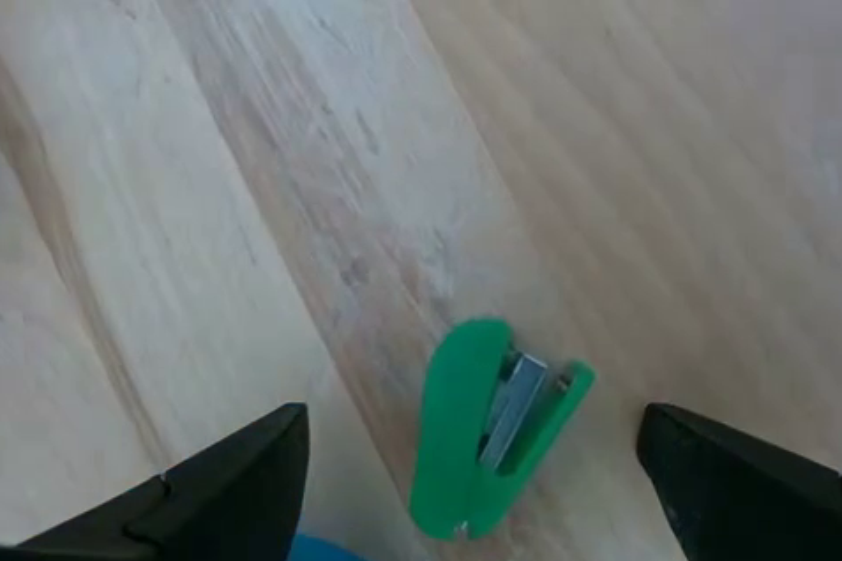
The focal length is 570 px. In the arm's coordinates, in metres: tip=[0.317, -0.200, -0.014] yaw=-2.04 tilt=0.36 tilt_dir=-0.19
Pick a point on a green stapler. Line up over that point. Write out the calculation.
Green stapler: pixel (489, 422)
Spot straight below the gripper: (475, 421)
Error right in the picture: about 0.002 m
Error up in the picture: about 0.002 m
Picture right, in the arm's axes = (cos(yaw), sin(yaw)) = (cos(-2.04), sin(-2.04)) = (-0.452, -0.892)
Picture up, in the arm's axes = (-sin(yaw), cos(yaw)) = (0.892, -0.452)
Move = error right * picture right + error up * picture up = 0.002 * (-0.452, -0.892) + 0.002 * (0.892, -0.452) = (0.001, -0.003) m
New position = tip + move = (0.317, -0.200) + (0.001, -0.003) = (0.318, -0.203) m
Length of the move = sqrt(0.001^2 + (-0.003)^2) = 0.003 m
Lined up before moving (within 0.02 m)? 0.003 < 0.02, so yes
